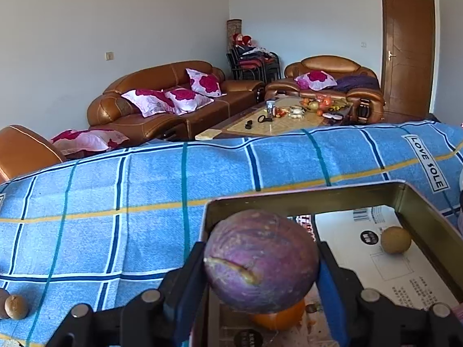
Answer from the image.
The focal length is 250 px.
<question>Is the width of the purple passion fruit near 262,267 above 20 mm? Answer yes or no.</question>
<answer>Yes.</answer>
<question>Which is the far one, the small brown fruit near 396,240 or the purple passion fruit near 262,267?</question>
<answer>The small brown fruit.</answer>
